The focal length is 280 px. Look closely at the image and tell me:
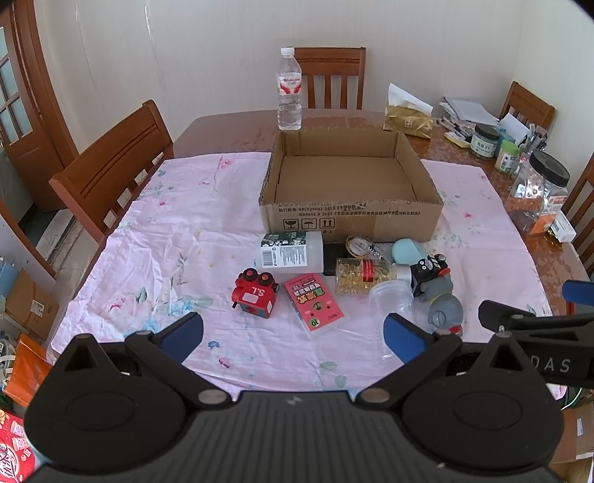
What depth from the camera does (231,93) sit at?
128.9 centimetres

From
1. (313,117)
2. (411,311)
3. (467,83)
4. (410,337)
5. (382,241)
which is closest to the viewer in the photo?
(410,337)

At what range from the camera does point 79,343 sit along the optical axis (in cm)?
7.1

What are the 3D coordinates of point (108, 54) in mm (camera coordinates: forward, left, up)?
(1022, 1075, 1131)

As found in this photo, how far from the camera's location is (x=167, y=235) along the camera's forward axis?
1.390ft

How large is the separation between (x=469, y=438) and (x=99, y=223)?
64.6cm

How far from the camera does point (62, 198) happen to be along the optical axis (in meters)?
0.407

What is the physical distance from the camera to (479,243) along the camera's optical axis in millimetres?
381

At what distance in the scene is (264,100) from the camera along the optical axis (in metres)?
1.317

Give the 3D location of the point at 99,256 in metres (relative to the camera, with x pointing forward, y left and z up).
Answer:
(0.406, 0.348, -0.013)

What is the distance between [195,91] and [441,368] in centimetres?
161.1

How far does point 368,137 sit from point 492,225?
0.296 meters

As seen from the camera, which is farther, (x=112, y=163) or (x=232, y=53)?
(x=232, y=53)

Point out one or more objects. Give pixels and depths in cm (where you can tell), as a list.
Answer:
- water bottle (290, 95)
- gold tissue pack (408, 121): 60.8 cm
- black toy car (429, 273): 30.7 cm
- clear cup (392, 297)
- white bottle (290, 250): 32.4 cm
- pink card pack (316, 307): 32.2 cm

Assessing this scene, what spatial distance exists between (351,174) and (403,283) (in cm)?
26.8

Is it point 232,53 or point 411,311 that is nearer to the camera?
point 411,311

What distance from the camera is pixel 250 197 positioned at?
0.477m

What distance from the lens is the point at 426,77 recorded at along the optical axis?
3.726ft
